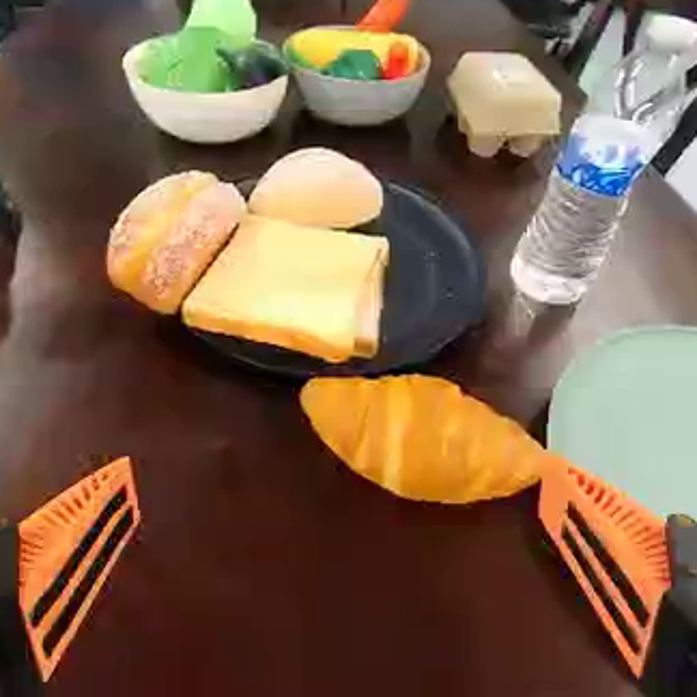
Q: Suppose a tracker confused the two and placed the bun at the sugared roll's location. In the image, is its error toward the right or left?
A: left
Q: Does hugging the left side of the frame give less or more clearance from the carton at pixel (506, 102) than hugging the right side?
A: more
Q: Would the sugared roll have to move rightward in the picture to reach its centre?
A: yes
